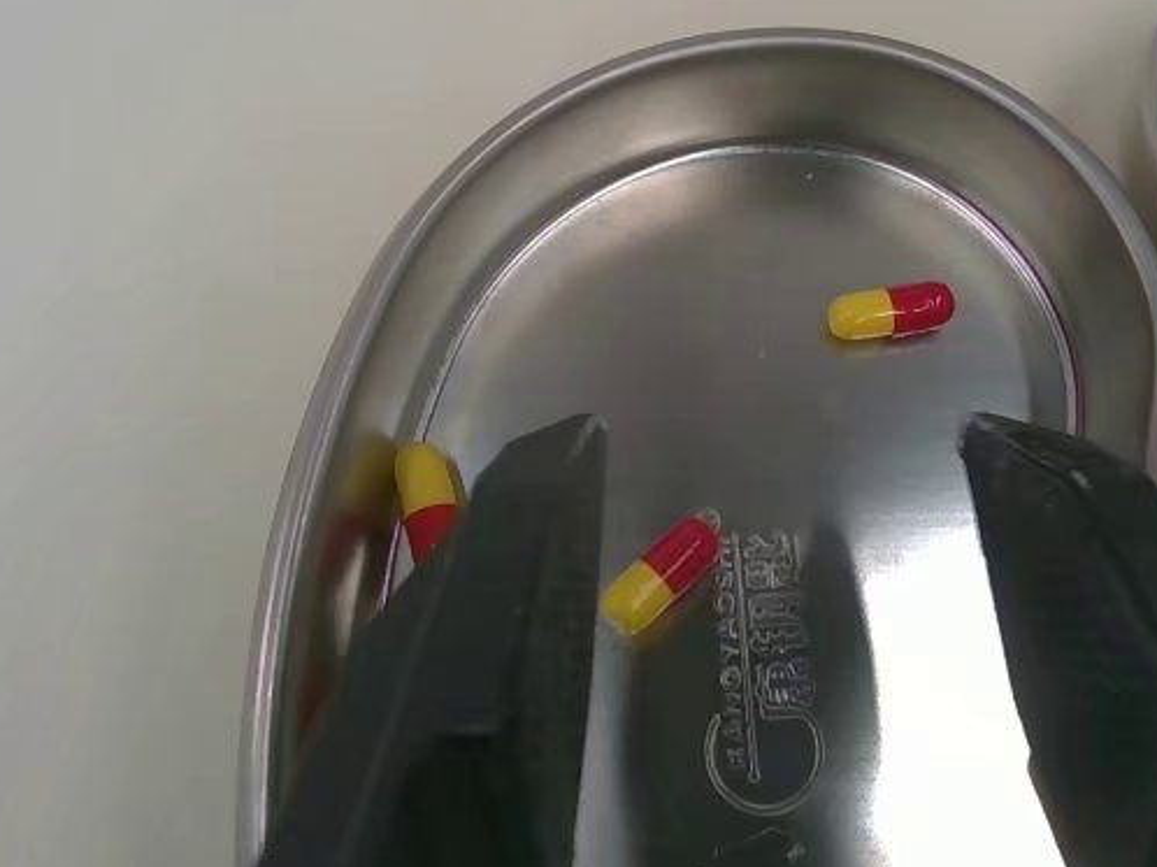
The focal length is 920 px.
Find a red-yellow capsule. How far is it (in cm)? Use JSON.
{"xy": [677, 561], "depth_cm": 13.3}
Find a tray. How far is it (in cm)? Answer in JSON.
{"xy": [630, 259], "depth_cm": 15.8}
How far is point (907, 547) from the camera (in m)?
0.14
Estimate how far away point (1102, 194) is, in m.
0.14
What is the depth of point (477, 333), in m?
0.15
